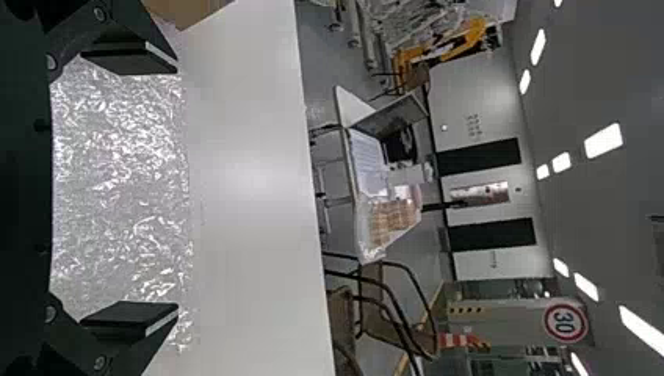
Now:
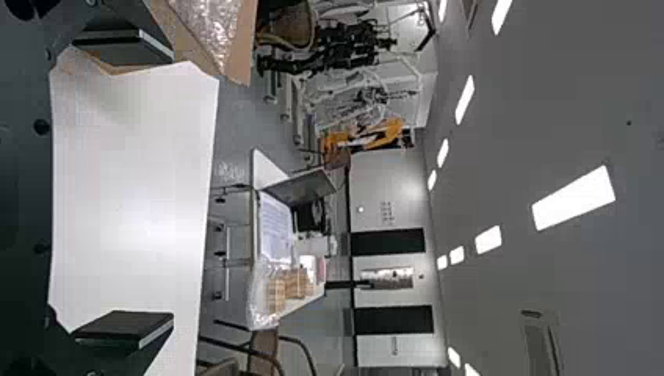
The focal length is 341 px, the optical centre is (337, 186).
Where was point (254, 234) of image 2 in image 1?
[350, 172]
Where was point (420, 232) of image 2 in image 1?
[514, 143]
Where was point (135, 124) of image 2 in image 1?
[231, 88]
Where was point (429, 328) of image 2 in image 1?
[531, 240]
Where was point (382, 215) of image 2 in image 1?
[469, 130]
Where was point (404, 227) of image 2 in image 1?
[495, 140]
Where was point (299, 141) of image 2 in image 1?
[373, 66]
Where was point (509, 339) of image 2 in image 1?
[632, 247]
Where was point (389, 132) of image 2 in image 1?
[469, 35]
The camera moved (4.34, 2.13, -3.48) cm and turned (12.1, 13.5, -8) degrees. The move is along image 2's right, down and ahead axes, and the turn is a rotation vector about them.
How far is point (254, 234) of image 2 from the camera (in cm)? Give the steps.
Match in image 1: (350, 172)
Lens distortion: small
With the camera's turn undone = (350, 172) rotated by (-12.1, -13.5, 8) degrees = (265, 241)
Disparity in x = 265 - 254 = 11 px
Pixels from centre = 265 - 337 = -72 px
Depth = (focal length × move right - pixels from centre × move ahead) / disparity = (341 × 4.34 - (-72) × (-3.48)) / 11 = (1479.94 - 250.56) / 11 = 1229.38 / 11 = 111.8 cm
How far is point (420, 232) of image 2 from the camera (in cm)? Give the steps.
Match in image 1: (514, 143)
Lens distortion: small
With the camera's turn undone = (514, 143) rotated by (-12.1, -13.5, 8) degrees = (421, 234)
Disparity in y = 234 - 232 = 2 px, too small to triangulate
Depth ≈ 1074.6 cm
